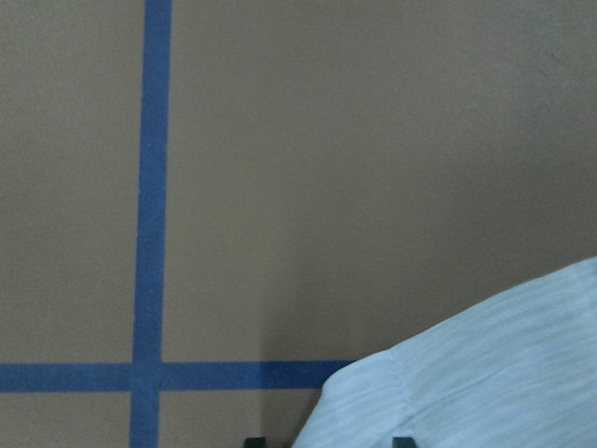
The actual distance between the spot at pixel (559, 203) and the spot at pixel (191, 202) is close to six inches.
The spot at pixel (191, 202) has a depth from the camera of six inches.
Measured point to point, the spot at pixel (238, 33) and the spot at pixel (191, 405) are six inches apart.
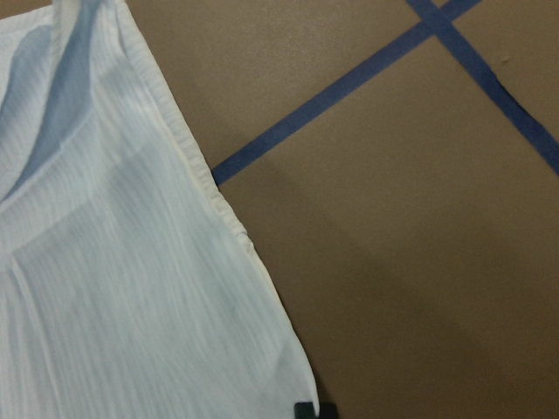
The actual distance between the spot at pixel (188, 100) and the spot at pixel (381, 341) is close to six inches.
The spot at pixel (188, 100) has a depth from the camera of nine inches.
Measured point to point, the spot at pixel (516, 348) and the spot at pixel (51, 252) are nine inches apart.
